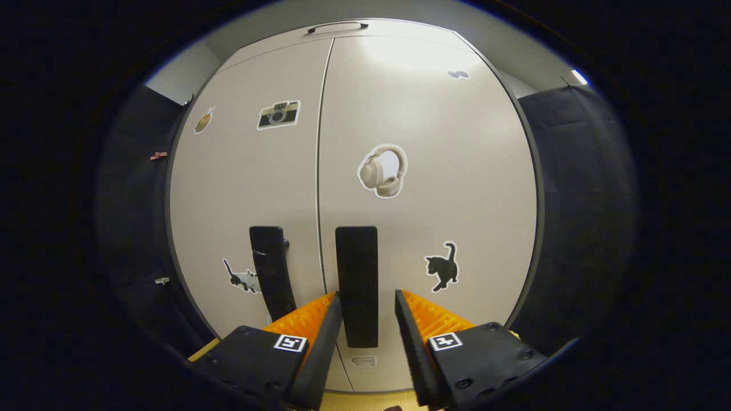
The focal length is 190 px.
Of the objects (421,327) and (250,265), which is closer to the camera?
(421,327)

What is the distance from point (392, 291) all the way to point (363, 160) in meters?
0.149

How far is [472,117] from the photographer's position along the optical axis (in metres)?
0.164

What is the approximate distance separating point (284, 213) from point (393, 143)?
0.132 metres

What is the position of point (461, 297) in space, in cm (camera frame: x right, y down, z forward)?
(10.9, 11.5, 16.9)

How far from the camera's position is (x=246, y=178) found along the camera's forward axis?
0.168m

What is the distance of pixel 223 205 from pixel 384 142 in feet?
0.655

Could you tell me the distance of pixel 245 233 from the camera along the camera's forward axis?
17.1 cm

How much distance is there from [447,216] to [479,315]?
6.59 inches

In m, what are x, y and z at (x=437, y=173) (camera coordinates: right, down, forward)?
(0.068, -0.041, 0.166)

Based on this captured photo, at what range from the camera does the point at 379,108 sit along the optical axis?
6.57 inches

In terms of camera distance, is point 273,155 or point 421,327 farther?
point 273,155

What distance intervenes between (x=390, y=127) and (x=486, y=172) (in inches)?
4.60

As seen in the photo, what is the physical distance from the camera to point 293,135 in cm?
16.7

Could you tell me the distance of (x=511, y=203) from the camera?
165 millimetres

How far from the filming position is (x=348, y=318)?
0.149 m

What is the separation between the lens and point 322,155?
167mm

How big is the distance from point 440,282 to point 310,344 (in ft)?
0.480

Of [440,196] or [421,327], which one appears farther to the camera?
[440,196]

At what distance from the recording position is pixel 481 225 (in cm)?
16.6

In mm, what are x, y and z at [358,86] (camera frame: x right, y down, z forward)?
(-10, -162, 167)
